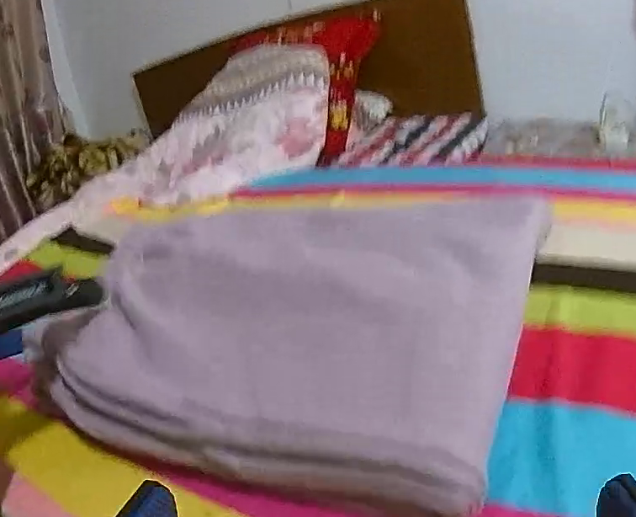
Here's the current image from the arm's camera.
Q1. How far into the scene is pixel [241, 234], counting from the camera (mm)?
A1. The camera is 367 mm from pixel [241, 234].

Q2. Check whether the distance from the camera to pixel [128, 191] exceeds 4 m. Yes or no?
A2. No

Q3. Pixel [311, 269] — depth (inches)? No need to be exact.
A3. Estimated at 12 in.

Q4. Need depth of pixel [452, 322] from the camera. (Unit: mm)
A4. Roughly 230 mm.

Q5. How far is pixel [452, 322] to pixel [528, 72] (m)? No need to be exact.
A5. Around 1.52 m, point to point.

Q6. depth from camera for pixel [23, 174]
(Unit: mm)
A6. I'd say 2139 mm.

